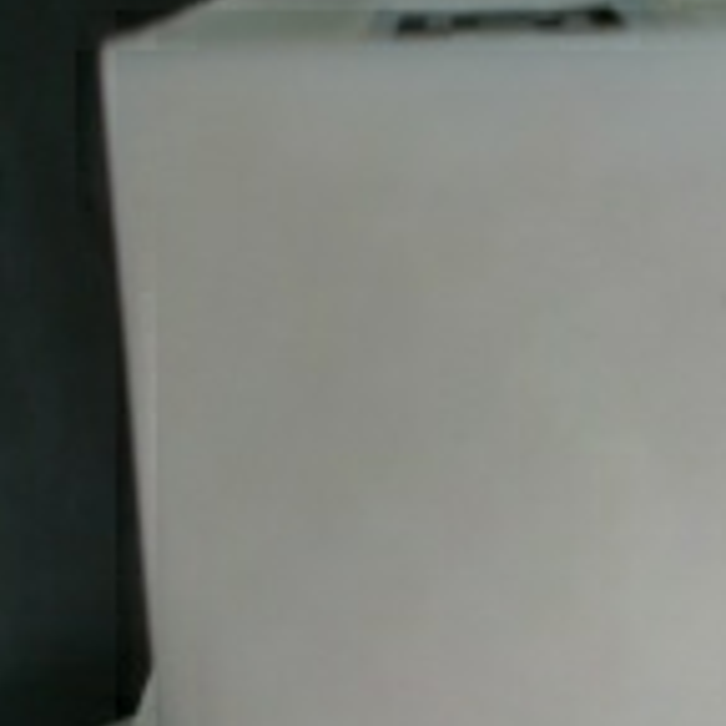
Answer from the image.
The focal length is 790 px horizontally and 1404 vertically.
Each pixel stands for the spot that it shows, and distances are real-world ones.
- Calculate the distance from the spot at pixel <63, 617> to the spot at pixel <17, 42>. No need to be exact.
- 0.11 meters
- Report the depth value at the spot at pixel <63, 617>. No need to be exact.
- 0.28 meters
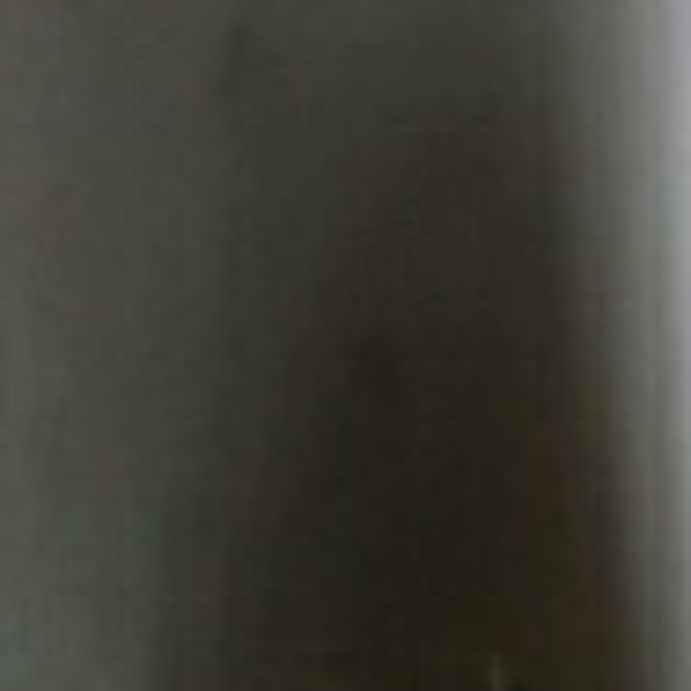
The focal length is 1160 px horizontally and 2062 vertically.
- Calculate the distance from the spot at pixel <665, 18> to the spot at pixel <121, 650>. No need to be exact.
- 0.09 meters
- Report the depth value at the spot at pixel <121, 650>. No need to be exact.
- 0.18 meters
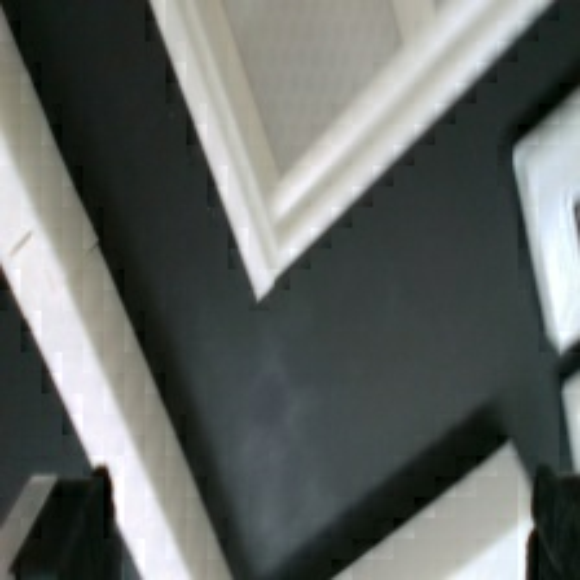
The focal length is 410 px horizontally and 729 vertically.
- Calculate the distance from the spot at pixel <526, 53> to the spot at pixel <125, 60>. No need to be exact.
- 0.17 meters
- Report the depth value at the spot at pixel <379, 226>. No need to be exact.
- 0.19 meters
